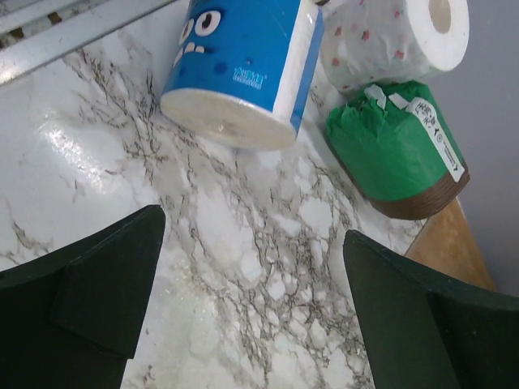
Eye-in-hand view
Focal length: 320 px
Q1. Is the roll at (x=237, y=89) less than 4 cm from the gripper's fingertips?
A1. no

